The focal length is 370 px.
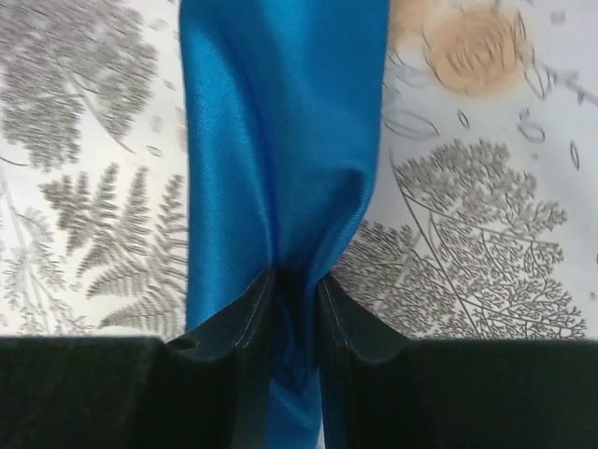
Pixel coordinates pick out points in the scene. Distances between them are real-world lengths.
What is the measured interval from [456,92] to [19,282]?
0.822ft

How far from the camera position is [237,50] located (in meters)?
0.13

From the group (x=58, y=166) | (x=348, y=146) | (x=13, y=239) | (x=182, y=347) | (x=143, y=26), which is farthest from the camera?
(x=13, y=239)

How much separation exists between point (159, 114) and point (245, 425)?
143 millimetres

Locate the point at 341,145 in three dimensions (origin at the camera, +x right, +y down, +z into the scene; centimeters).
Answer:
(1.4, -2.8, 12.2)

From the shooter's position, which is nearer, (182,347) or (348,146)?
(182,347)

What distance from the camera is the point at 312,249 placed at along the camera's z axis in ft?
0.43

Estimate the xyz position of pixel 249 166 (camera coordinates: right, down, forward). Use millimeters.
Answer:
(-18, -23, 135)

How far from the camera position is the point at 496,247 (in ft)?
0.43

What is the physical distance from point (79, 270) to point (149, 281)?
46 millimetres

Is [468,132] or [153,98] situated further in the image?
[153,98]

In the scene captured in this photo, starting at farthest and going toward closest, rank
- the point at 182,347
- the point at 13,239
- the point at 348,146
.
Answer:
the point at 13,239
the point at 348,146
the point at 182,347

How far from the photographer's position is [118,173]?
0.18 metres

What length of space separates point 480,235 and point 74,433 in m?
0.13

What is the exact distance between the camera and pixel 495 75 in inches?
4.82

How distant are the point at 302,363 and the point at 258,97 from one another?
0.10 m

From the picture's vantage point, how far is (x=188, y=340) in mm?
76

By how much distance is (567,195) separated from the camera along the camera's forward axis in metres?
0.12

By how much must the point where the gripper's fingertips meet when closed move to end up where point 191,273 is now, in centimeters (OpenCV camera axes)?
(-4.5, 0.0, 0.6)

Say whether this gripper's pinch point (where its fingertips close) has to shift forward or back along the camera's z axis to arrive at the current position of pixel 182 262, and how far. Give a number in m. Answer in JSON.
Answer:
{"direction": "forward", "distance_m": 0.026}

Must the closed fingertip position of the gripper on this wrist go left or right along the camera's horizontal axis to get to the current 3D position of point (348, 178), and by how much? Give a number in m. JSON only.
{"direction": "right", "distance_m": 0.018}

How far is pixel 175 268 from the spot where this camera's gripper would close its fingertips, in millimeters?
65

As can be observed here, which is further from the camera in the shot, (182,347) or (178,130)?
(178,130)

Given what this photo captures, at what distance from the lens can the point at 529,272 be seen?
129 millimetres

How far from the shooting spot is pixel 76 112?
0.18m

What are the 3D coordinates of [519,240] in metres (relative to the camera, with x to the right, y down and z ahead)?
(0.078, 0.004, 0.129)

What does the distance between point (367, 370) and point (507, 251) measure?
0.11m
